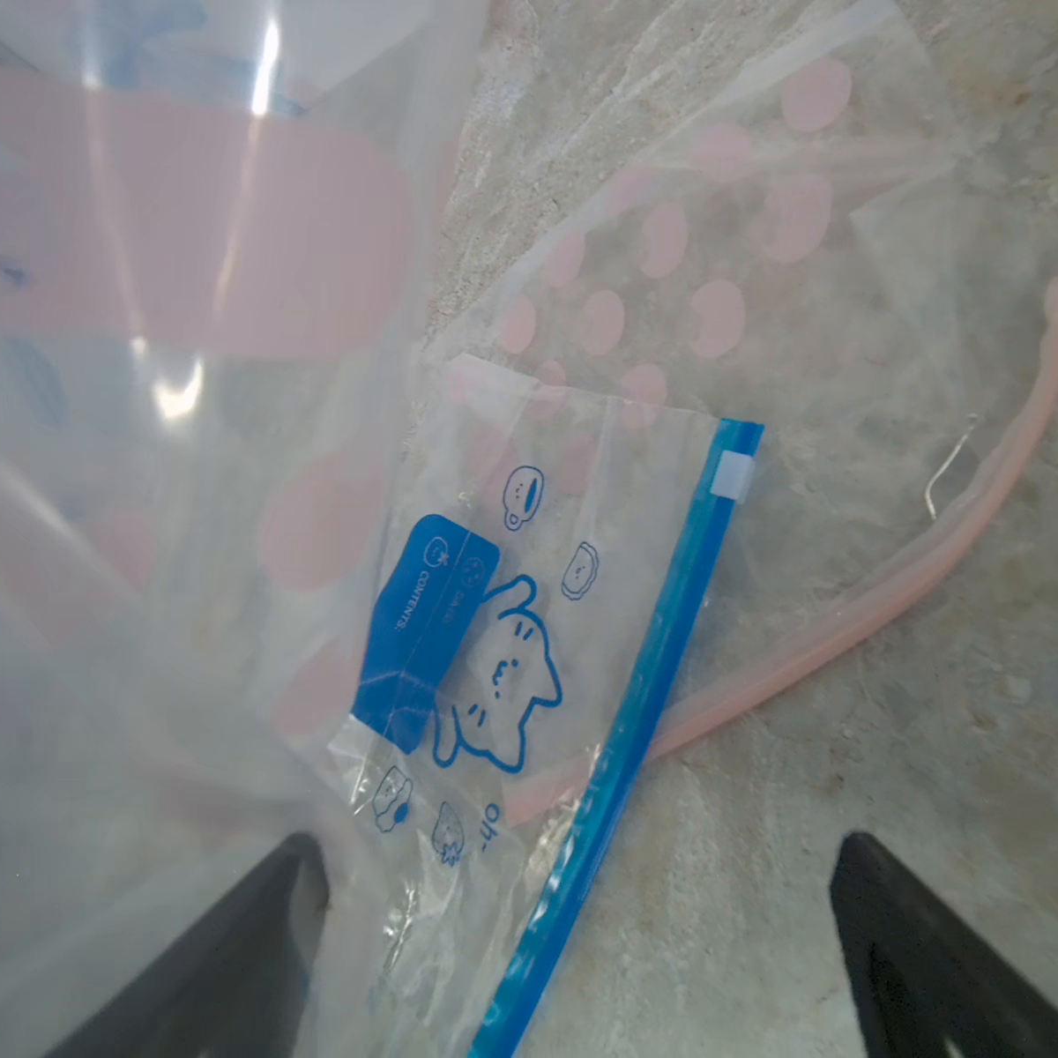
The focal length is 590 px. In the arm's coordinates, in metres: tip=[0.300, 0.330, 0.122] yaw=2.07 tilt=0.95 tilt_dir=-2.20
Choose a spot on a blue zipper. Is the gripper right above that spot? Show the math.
Blue zipper: pixel (737, 438)
Going straight down, the gripper lands at: (768, 824)
Gap right in the image ≈ 0.006 m, after correcting for the viewing angle (in raw pixels, the point is left of the landing spot)
Gap up in the image ≈ 0.114 m
Image right, in the arm's axes = (cos(yaw), sin(yaw)) = (cos(2.07), sin(2.07)) = (-0.479, 0.878)
Image up, in the arm's axes = (-sin(yaw), cos(yaw)) = (-0.878, -0.479)
Move = gap right × image right + gap up × image up = 0.006 × (-0.479, 0.878) + 0.114 × (-0.878, -0.479) = (-0.103, -0.049) m
New position = tip + move = (0.300, 0.330) + (-0.103, -0.049) = (0.197, 0.281) m
Distance to move = √((-0.103)² + (-0.049)²) = 0.114 m
Lined up (within 0.02 m)? 0.114 ≥ 0.02, so no
